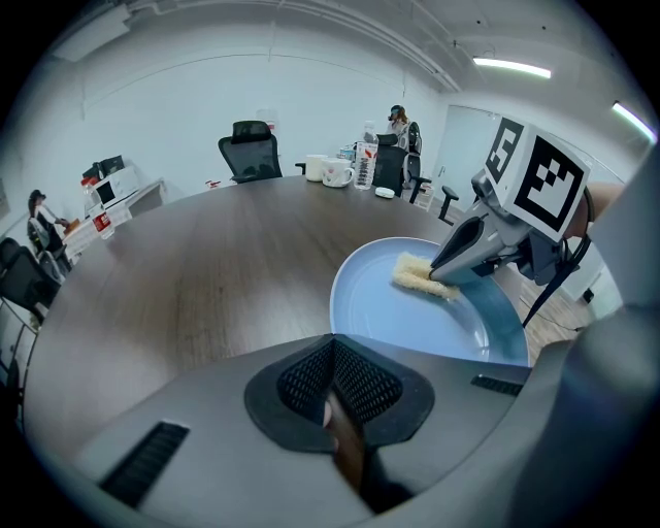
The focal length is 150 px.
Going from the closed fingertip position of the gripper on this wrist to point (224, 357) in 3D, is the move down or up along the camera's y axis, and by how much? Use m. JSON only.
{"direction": "down", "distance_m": 0.038}

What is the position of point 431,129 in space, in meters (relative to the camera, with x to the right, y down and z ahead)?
(2.357, -3.157, 2.666)

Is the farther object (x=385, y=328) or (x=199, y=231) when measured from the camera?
(x=199, y=231)

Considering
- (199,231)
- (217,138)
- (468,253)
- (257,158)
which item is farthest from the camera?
(217,138)

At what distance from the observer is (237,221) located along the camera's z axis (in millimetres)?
306

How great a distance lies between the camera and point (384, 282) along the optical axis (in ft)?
0.610

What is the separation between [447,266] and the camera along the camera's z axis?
0.511 feet

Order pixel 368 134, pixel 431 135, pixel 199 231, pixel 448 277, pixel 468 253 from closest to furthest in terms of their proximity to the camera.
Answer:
pixel 468 253
pixel 448 277
pixel 199 231
pixel 368 134
pixel 431 135

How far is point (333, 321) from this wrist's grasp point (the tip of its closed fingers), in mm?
20

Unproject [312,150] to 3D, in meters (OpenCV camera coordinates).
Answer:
(-0.326, -1.874, 2.279)

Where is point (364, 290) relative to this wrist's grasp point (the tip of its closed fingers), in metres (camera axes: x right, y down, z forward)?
(0.028, -0.021, 0.061)

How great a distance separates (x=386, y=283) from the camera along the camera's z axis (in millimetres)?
185

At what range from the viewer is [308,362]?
77mm

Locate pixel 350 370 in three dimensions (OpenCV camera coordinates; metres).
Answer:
(0.011, 0.067, 0.084)

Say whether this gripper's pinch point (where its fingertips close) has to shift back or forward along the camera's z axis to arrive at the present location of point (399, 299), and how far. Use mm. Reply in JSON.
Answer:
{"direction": "forward", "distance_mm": 60}

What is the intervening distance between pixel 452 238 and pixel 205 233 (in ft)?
1.395

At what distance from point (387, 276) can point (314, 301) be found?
97 mm

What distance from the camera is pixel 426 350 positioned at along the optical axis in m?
0.134

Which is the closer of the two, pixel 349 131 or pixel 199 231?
pixel 199 231

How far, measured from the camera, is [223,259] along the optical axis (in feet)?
0.706

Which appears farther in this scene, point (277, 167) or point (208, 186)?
point (208, 186)

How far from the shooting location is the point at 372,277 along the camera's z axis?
0.610ft

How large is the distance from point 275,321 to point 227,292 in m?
0.078

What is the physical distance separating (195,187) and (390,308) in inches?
113.20

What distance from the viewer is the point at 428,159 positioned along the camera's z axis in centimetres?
307.9

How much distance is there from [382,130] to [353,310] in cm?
376.8

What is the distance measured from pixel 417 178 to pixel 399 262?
1388mm
